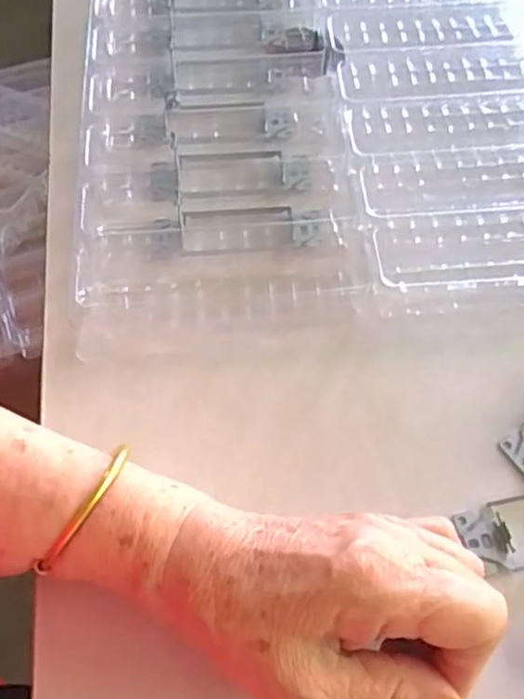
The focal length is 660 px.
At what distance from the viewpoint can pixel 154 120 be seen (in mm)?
485

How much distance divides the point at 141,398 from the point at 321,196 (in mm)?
187

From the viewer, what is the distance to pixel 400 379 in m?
0.364

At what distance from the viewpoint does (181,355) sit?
1.249ft

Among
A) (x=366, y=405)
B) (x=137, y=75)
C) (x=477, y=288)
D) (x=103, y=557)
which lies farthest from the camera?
(x=137, y=75)

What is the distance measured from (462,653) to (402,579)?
0.040 meters

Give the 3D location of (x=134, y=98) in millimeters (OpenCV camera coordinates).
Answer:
(-92, -182, 509)

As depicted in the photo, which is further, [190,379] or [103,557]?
[190,379]

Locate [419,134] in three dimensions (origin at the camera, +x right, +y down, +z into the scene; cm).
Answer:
(11.0, -14.8, 46.8)

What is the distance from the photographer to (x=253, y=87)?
502 mm

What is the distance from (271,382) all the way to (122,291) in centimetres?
11.1

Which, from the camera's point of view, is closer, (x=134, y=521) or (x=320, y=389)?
(x=134, y=521)

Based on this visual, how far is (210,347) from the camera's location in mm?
383

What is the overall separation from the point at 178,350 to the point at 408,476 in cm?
14.8

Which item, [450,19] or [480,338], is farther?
[450,19]

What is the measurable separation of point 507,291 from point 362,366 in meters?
0.105

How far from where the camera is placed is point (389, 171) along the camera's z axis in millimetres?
441

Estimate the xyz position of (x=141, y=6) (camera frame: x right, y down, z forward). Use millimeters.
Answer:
(-93, -266, 549)

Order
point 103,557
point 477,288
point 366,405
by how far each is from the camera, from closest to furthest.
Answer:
point 103,557, point 366,405, point 477,288

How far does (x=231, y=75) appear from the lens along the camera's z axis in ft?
1.661

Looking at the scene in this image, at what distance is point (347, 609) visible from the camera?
223mm

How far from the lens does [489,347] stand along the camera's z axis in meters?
0.372

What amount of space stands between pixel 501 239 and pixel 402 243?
63 mm
